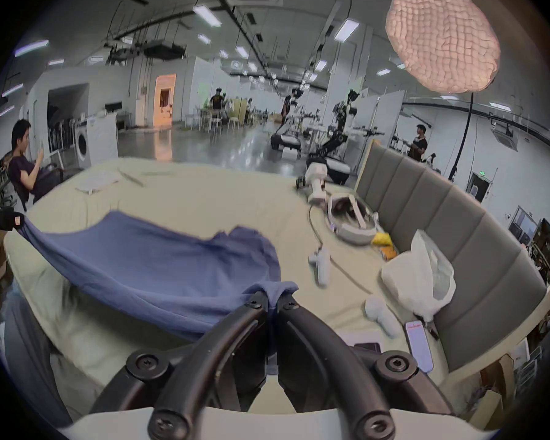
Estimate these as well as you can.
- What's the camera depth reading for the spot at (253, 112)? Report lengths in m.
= 5.70
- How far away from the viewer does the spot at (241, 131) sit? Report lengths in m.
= 5.34
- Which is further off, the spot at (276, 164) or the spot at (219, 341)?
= spot at (276, 164)
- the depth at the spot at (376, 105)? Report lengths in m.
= 2.45
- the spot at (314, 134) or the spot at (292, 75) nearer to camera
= spot at (314, 134)
